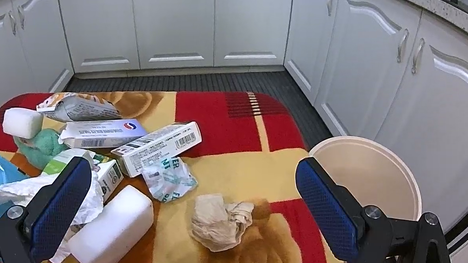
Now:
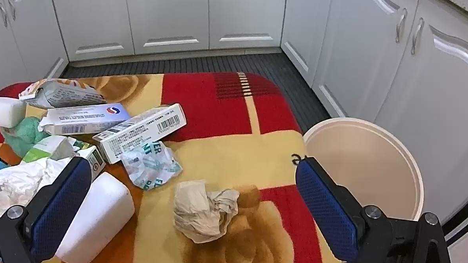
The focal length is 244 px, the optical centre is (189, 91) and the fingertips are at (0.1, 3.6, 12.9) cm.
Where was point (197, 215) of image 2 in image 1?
[215, 225]
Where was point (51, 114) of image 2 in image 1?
[70, 127]
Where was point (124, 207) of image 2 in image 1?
[145, 218]
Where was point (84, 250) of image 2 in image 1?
[105, 259]
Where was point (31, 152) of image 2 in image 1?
[52, 164]
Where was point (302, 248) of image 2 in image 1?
[309, 256]
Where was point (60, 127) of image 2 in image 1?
[80, 141]
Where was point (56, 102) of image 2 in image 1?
[75, 116]
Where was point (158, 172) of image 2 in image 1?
[176, 185]
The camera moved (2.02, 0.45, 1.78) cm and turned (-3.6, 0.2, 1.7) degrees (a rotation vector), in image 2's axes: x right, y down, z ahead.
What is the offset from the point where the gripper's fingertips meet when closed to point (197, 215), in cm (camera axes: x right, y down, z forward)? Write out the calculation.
Match in image 1: (215, 225)
Lens distortion: too large to triangulate
Depth: about 18.6 cm
Right of the camera: about 0.7 cm
Down from the camera: about 10.5 cm
From the fingertips = (right, down, depth) - fingertips = (0.7, 10.5, 18.6) - (0.1, 3.6, 12.9) = (0.6, 6.9, 5.7) cm
If I closed now, would that point be between the fingertips? no
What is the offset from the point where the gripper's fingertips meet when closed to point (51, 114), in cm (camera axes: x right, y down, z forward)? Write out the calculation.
Match in image 1: (70, 127)
Lens distortion: too large to triangulate
Depth: about 26.5 cm
Right of the camera: about -17.1 cm
Down from the camera: about 2.9 cm
From the fingertips = (right, down, depth) - fingertips = (-17.1, 2.9, 26.5) - (0.1, 3.6, 12.9) = (-17.2, -0.7, 13.6) cm
If I closed now, would that point be between the fingertips? no
